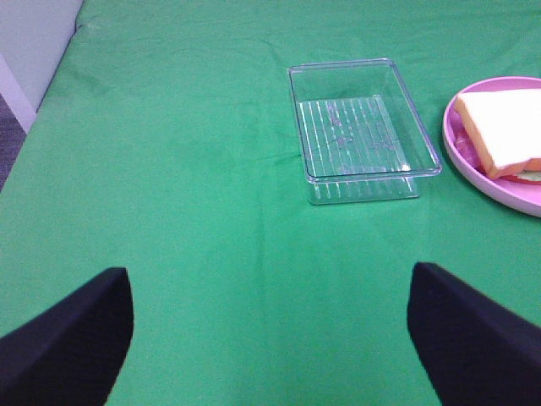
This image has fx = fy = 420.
From this vantage point, how far off is the sandwich located at column 507, row 127?
A: 65 cm
B: 45 cm
B
camera to the pink plate located at column 473, row 173 distance pls
A: 43 cm
B: 434 cm
C: 94 cm
D: 201 cm
A
Tell me how far into the scene the green tablecloth located at column 186, row 194 sits, measured from the camera.
A: 17 cm
B: 28 cm
C: 46 cm
D: 10 cm
C
